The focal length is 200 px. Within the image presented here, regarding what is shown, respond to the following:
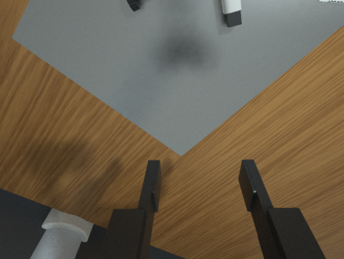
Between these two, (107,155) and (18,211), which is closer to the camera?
(107,155)

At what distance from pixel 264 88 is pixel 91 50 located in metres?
0.21

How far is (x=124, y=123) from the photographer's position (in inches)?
10.70

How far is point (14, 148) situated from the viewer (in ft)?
0.99

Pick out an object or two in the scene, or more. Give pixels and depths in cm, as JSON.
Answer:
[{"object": "plug", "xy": [231, 1], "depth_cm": 17.1}]

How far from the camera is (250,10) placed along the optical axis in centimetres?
18.9

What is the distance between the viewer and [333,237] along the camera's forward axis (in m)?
0.43

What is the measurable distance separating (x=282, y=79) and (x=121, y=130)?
0.725ft

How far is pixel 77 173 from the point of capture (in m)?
0.33

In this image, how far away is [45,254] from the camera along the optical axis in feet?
1.12

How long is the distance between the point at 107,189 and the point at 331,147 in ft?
1.21

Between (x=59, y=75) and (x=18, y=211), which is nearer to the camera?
(x=59, y=75)

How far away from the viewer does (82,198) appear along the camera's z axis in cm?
36.4

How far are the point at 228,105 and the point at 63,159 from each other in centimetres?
25.7

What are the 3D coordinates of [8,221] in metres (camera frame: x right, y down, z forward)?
(-0.273, 0.154, 0.357)

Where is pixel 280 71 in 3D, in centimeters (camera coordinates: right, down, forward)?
(13.1, -6.9, 22.3)

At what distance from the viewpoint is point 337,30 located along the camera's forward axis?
7.68 inches

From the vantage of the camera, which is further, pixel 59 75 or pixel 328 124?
pixel 328 124
